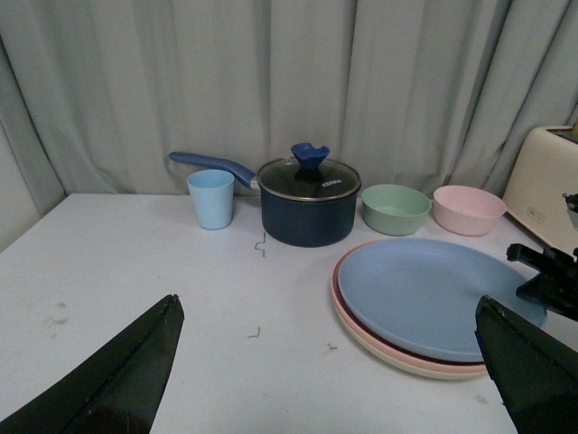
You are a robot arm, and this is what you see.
Operator: Between pixel (198,113) and the dark pinkish plate at (339,295), what's closest to the camera?
[A] the dark pinkish plate at (339,295) [B] pixel (198,113)
Robot: A
Operator: If I'm looking through this camera, how far away is pixel (68,137)?
[A] 48.6 inches [B] 12.5 inches [C] 24.6 inches [D] 96.0 inches
Robot: C
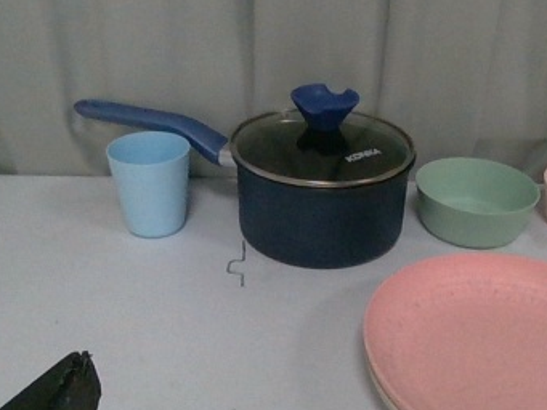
Operator: Between pixel (95,48) and the pink plate at (520,361), what's closest to the camera?
[A] the pink plate at (520,361) [B] pixel (95,48)
Robot: A
Operator: If I'm looking through this camera, how far away is pixel (390,357)?
[A] 17.7 inches [B] 10.3 inches [C] 6.0 inches
Robot: A
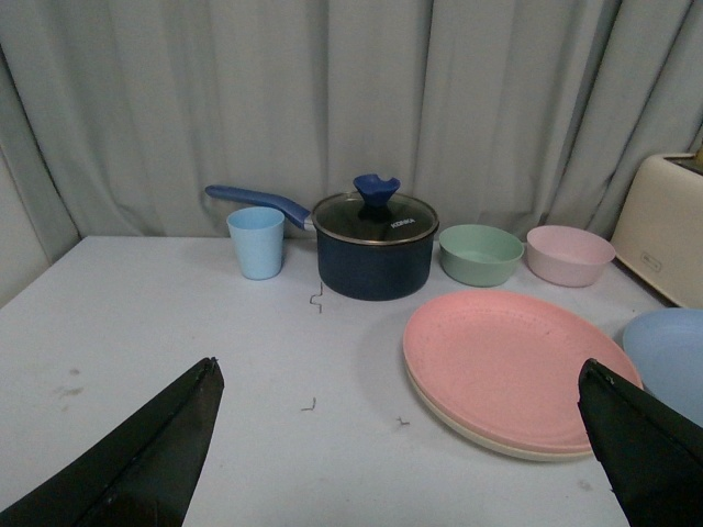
Operator: Between pixel (361,146) and the pink plate at (511,362), what's closest to the camera?
[A] the pink plate at (511,362) [B] pixel (361,146)
Robot: A
Operator: If I'm looking through this camera, how far away is pixel (607,63)?
[A] 22.2 inches [B] 11.6 inches [C] 42.5 inches [D] 81.3 inches
Robot: A
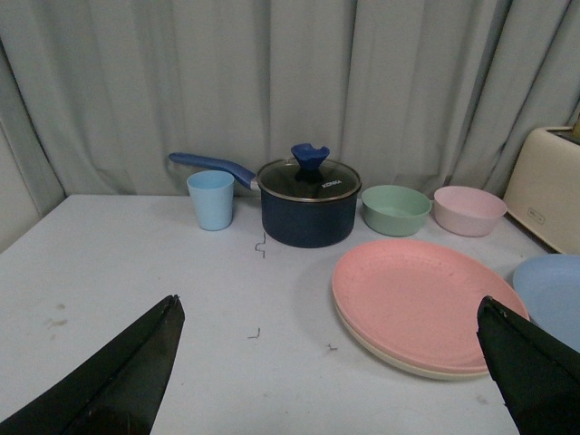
Operator: Between the pink plate at (421,300) and pixel (145,228), what's closest to the camera?
[A] the pink plate at (421,300) [B] pixel (145,228)
Robot: A
Operator: If I'm looking through this camera, how far away is pixel (161,68)?
[A] 43.2 inches [B] 22.4 inches
Robot: B
